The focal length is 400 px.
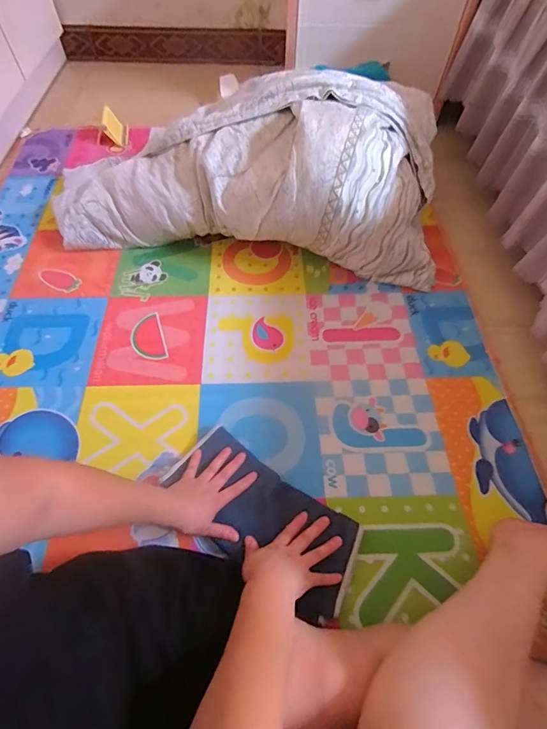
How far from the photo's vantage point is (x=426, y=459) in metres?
0.69

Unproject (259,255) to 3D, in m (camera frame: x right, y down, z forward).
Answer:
(-0.033, -0.255, 0.937)

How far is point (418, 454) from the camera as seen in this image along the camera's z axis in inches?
27.16

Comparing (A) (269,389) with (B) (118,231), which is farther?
(B) (118,231)

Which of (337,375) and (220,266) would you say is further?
(220,266)

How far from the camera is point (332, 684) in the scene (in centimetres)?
42.0

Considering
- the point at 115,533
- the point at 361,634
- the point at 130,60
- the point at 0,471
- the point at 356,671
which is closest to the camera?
the point at 0,471

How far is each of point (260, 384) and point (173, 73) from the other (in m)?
1.41

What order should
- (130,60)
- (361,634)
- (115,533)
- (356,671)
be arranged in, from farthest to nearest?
(130,60) > (115,533) > (361,634) > (356,671)

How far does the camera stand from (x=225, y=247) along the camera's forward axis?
37.74 inches

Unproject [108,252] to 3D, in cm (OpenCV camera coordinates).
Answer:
(-38.2, -26.1, 93.2)

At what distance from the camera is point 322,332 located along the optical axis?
2.716 ft

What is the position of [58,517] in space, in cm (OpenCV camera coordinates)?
(-20.8, 14.8, 38.8)

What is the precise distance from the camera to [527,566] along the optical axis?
0.50m

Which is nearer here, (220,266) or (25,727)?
(25,727)

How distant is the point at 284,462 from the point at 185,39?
61.05 inches

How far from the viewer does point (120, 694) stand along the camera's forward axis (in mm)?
478

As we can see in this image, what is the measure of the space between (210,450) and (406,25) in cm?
121.3

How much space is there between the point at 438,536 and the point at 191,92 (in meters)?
1.71

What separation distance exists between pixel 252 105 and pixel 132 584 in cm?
88.1

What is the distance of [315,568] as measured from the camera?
22.52 inches

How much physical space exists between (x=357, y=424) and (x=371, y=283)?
34.4cm

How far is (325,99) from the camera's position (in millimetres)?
789
